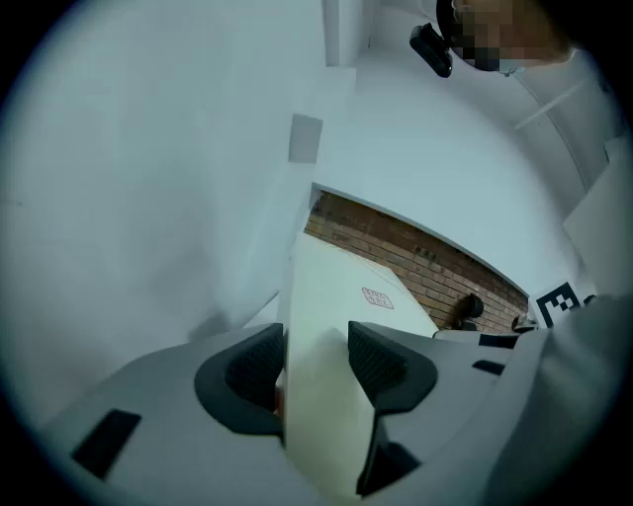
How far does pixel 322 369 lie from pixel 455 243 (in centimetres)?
110.4

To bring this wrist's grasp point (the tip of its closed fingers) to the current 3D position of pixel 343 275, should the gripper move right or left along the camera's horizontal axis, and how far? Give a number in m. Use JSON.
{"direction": "right", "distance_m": 0.024}

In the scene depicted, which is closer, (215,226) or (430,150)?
(215,226)

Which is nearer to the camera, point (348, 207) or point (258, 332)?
point (258, 332)

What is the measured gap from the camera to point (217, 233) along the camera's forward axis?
50.1cm

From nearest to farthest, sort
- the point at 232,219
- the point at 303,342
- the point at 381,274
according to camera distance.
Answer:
the point at 303,342 < the point at 381,274 < the point at 232,219

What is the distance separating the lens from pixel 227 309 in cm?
72.5

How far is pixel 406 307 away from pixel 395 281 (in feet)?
0.197

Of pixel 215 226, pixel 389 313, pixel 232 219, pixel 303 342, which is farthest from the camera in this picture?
pixel 232 219

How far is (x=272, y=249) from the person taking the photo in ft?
2.498

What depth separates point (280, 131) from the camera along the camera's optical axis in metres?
0.560

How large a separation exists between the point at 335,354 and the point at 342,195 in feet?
2.771

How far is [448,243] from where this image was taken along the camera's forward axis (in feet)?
2.620

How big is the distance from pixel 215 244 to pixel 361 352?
1.982 feet

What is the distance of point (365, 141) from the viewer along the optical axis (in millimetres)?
699

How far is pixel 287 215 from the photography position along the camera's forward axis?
75.0 centimetres

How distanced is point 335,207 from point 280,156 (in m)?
0.452

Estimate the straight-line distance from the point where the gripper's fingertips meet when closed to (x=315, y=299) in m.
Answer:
0.022

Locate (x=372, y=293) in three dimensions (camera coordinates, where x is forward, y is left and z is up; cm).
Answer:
(15.7, -6.3, -4.5)

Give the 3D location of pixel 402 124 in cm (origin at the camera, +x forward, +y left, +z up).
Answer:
(63.8, -50.2, 75.0)

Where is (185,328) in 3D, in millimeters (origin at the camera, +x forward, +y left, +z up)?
(460, 537, -315)

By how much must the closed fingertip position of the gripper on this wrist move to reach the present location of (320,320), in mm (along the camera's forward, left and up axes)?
(2, 4, -1)

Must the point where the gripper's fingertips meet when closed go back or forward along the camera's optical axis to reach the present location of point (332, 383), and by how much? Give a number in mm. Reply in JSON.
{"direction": "back", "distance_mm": 34}

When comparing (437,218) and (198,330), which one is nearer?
(198,330)

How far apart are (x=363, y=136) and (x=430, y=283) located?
103.8cm

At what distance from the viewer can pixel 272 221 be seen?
0.760 m

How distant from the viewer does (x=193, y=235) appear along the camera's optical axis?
1.319 feet
